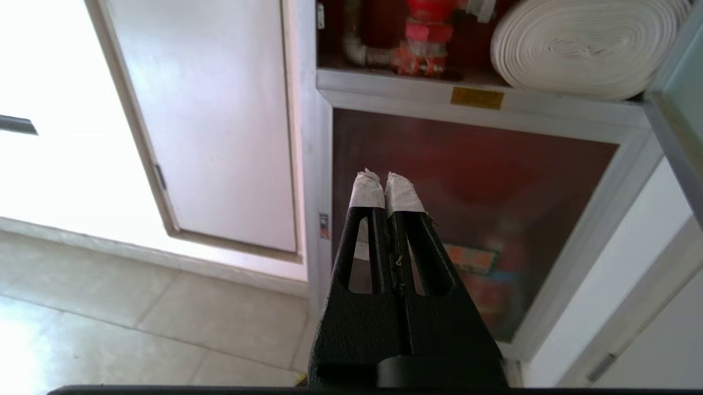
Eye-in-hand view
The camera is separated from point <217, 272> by 146 cm.
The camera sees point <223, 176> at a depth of 121 cm.
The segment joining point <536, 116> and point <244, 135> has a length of 79 cm.
